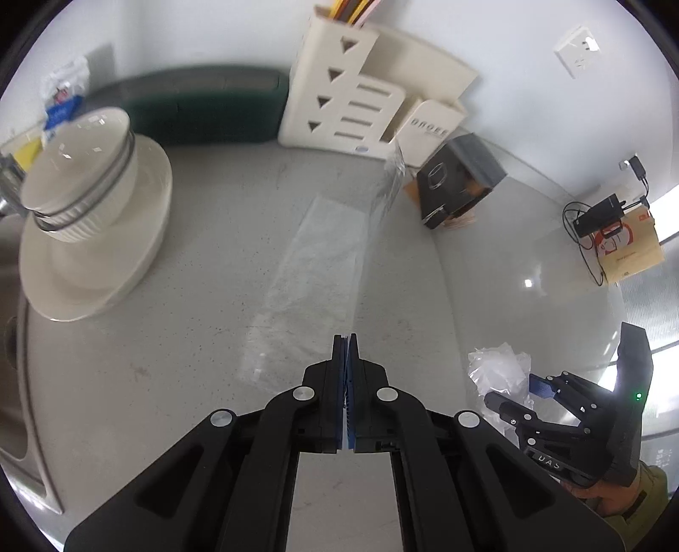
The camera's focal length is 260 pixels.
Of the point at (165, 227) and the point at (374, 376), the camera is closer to the point at (374, 376).
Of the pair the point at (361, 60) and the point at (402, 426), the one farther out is the point at (361, 60).
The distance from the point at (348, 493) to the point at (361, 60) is 39.8 centimetres.
